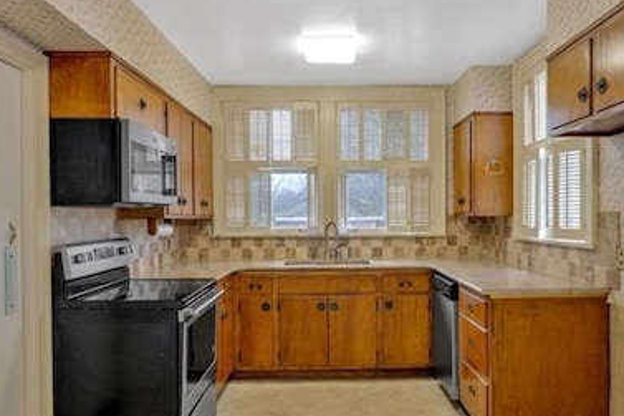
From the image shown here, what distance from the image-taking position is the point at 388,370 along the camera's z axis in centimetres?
418

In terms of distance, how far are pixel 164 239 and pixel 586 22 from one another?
3.29m

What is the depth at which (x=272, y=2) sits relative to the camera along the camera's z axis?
2.96 metres

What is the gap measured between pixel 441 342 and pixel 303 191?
1891 mm

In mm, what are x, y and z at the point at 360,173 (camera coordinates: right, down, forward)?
(454, -320, 4898)

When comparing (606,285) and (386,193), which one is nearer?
(606,285)

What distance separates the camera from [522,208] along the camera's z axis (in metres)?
3.91

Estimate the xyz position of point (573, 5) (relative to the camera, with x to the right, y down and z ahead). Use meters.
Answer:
(1.22, -0.94, 2.43)

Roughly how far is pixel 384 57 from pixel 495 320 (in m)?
2.15

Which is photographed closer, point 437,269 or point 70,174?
point 70,174

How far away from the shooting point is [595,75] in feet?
7.22

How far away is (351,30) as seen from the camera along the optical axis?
3371mm

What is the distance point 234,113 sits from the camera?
16.2ft

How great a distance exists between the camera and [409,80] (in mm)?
4661

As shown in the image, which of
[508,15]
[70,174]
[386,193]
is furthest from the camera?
[386,193]

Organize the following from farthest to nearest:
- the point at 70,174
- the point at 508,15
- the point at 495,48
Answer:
1. the point at 495,48
2. the point at 508,15
3. the point at 70,174

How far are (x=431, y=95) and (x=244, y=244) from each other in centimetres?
220

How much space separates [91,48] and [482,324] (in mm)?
2442

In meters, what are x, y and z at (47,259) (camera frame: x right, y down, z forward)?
(-1.26, 0.25, 2.58)

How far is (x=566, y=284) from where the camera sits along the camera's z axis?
2.85 metres

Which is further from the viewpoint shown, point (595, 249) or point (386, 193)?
point (386, 193)

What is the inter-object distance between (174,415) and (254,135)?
289 cm

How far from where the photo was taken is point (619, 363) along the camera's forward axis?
8.39 ft
